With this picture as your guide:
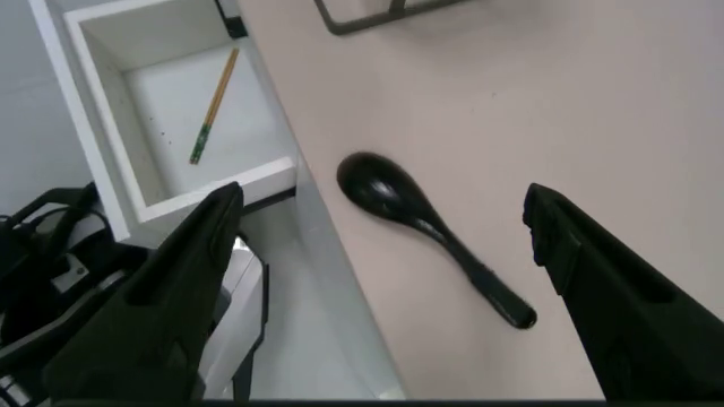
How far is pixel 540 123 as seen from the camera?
11.27 inches

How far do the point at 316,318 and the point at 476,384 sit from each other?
691mm

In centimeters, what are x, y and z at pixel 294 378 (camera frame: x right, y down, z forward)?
(-14.5, 41.5, 87.0)

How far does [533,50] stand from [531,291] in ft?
0.639

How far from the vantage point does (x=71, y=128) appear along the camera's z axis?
942 millimetres

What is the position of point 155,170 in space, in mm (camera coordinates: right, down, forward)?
(-335, -57, 613)

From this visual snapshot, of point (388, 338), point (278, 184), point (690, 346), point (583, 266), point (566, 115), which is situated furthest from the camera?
point (278, 184)

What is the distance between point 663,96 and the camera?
314 mm

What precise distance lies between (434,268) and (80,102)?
0.493 metres

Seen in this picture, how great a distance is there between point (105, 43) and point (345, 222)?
56.4cm

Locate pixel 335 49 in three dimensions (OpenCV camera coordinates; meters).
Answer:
(-0.015, -0.114, 0.267)

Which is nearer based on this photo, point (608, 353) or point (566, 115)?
point (608, 353)

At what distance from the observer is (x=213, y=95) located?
25.95 inches

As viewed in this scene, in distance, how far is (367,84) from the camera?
0.267 m

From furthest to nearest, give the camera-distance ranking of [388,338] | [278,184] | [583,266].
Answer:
[278,184] → [388,338] → [583,266]

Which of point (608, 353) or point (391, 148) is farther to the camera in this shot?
point (391, 148)

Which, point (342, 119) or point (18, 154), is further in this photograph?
point (18, 154)

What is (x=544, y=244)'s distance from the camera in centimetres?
10.7

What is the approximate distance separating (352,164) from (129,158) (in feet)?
1.342

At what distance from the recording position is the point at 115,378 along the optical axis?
0.199 ft

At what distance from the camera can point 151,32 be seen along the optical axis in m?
0.581

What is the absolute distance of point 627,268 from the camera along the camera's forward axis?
0.083 m

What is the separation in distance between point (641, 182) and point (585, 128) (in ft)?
0.213
